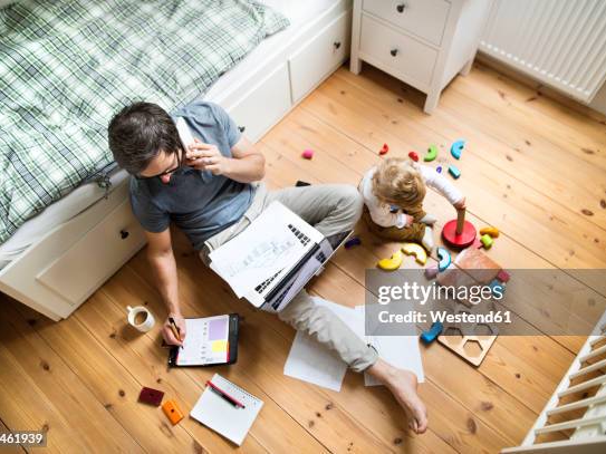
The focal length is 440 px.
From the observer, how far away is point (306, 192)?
4.92 ft

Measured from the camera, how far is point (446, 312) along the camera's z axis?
151cm

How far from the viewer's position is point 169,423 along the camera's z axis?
1.38 m

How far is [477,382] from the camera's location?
1.40 metres

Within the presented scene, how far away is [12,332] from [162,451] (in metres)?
0.72

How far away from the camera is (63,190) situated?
1262 mm

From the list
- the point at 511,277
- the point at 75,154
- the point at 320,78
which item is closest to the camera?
the point at 75,154

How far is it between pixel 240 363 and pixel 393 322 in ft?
1.76

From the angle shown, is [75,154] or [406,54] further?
[406,54]

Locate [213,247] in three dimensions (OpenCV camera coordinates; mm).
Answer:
(-285, 64, 1395)

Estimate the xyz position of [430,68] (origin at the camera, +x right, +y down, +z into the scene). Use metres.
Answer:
(0.52, -0.65, 1.79)

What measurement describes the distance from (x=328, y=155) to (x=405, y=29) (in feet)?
1.90

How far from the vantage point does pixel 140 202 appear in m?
1.27

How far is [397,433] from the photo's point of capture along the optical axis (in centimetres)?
133

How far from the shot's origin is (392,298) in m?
1.55

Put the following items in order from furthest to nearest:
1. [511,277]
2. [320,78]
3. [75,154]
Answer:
[320,78]
[511,277]
[75,154]

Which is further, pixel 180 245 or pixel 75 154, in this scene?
pixel 180 245

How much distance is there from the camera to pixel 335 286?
5.18 ft

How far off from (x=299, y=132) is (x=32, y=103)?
101 centimetres

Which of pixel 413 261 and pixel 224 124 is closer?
pixel 224 124

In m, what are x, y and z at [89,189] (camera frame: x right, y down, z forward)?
(-0.64, -0.11, 1.32)

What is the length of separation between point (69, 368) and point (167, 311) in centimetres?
37

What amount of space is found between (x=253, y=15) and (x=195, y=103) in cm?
49
